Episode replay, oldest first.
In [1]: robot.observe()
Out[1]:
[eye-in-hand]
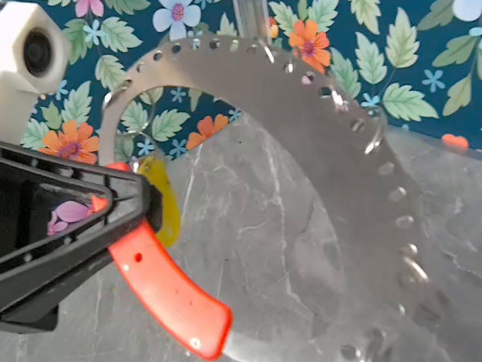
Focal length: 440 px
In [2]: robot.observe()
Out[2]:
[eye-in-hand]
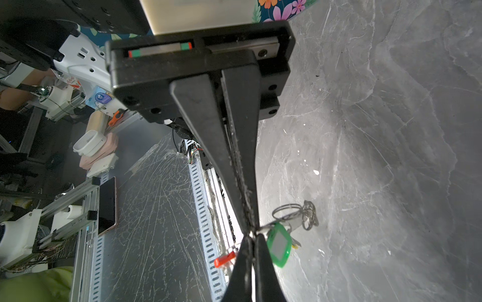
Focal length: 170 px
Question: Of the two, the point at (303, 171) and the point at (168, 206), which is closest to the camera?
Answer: The point at (303, 171).

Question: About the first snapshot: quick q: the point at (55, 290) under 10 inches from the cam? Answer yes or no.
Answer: Yes.

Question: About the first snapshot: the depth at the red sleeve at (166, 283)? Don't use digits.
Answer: Six inches.

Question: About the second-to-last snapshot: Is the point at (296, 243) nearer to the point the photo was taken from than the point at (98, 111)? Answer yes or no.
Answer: Yes.

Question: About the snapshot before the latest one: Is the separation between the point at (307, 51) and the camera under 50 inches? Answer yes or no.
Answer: Yes.

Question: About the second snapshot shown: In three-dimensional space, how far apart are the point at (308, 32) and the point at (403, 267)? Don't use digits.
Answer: Twenty-three inches.

